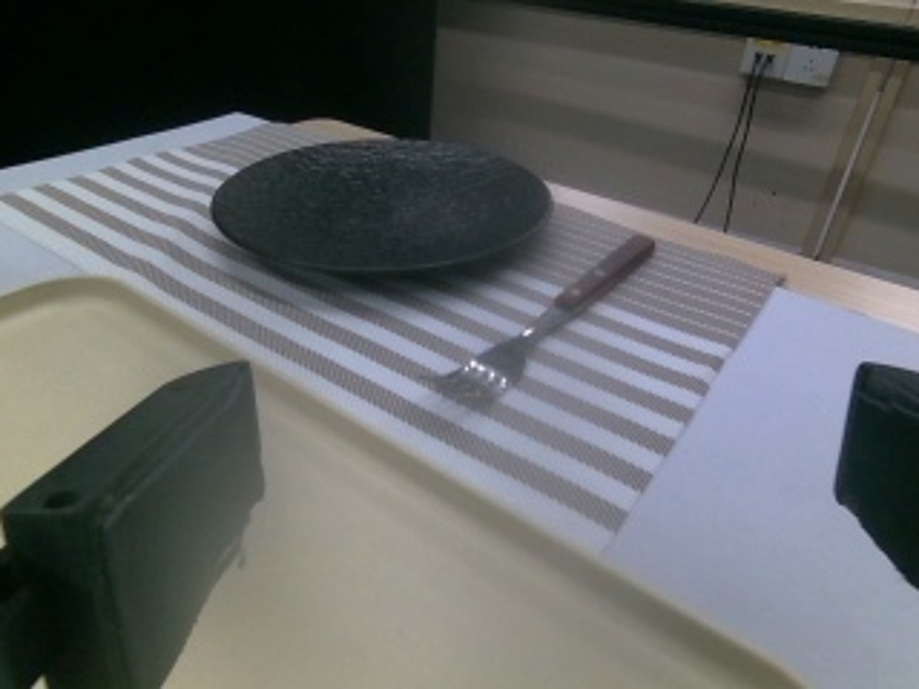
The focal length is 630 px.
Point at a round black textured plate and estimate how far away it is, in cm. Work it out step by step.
Location: (354, 208)
Opposite edges: (213, 206), (549, 206)
Size in pixels = 549 − 213 = 336 px
Physical size ≈ 19.9 cm
Depth = focal length × physical size / size in pixels = 630 × 19.9 / 336 = 37.3 cm
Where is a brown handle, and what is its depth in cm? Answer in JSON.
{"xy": [616, 265], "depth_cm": 35.2}
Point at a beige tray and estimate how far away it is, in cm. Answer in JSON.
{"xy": [403, 589], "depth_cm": 18.8}
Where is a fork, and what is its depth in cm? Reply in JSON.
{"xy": [475, 380], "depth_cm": 27.7}
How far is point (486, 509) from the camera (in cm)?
20.7
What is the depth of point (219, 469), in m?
0.075
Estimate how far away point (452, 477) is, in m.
0.215
